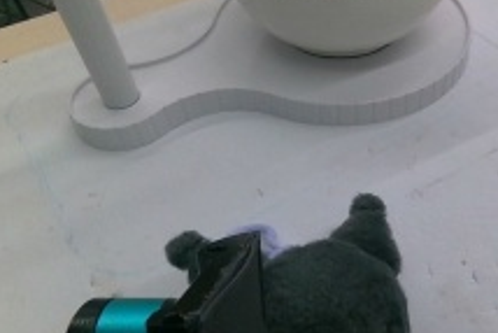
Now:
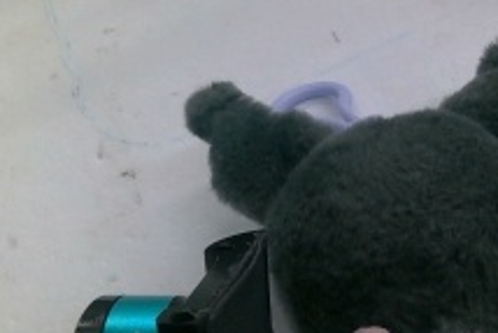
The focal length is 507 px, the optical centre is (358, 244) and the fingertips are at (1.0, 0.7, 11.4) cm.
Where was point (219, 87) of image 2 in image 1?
[189, 234]
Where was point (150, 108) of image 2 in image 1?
[129, 247]
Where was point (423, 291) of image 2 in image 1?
out of view
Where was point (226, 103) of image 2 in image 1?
[195, 244]
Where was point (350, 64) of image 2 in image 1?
[271, 210]
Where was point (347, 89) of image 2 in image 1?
[272, 228]
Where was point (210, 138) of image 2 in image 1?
[187, 267]
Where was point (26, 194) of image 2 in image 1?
[35, 316]
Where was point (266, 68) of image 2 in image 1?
[212, 216]
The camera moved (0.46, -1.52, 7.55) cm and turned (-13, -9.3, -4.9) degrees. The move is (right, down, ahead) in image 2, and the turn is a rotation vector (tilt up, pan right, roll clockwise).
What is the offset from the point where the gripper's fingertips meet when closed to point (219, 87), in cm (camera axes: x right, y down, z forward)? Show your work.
Match in image 1: (189, 234)
Lens distortion: small
With the camera's turn undone = (189, 234) rotated by (13, 9.3, 4.9) degrees = (279, 108)
Shift in x = 279 − 219 = 60 px
Pixels from centre = 279 − 358 = -79 px
Depth = (focal length × move right − pixels from centre × move ahead) ÷ shift = (507 × 0.46 − (-79) × 7.55) ÷ 60 = (233.22 − (-596.45)) ÷ 60 = 829.67 ÷ 60 = 13.8 cm
Right of the camera = (x − centre x) × depth ÷ focal length = (219 − 358) × 13.8 ÷ 507 = -3.8 cm
Down from the camera = (y − centre y) × depth ÷ focal length = (87 − 244) × 13.8 ÷ 507 = -4.3 cm
Offset = (right, down, depth) − fingertips = (-3.8, -4.3, 13.8) − (1.0, 0.7, 11.4) = (-4.8, -5.0, 2.4) cm
Between the fingers? no
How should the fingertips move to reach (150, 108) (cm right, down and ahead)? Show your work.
Match in image 1: (129, 247)
Lens distortion: small
With the camera's turn undone = (129, 247) rotated by (13, 9.3, 4.9) degrees = (223, 117)
Shift in x = 223 − 150 = 73 px
Pixels from centre = 223 − 358 = -135 px
Depth = (focal length × move right − pixels from centre × move ahead) ÷ shift = (507 × 0.46 − (-135) × 7.55) ÷ 73 = (233.22 − (-1019.25)) ÷ 73 = 1252.47 ÷ 73 = 17.2 cm
Right of the camera = (x − centre x) × depth ÷ focal length = (150 − 358) × 17.2 ÷ 507 = -7.1 cm
Down from the camera = (y − centre y) × depth ÷ focal length = (108 − 244) × 17.2 ÷ 507 = -4.6 cm
Offset = (right, down, depth) − fingertips = (-7.1, -4.6, 17.2) − (1.0, 0.7, 11.4) = (-8.1, -5.3, 5.8) cm
Between the fingers? no
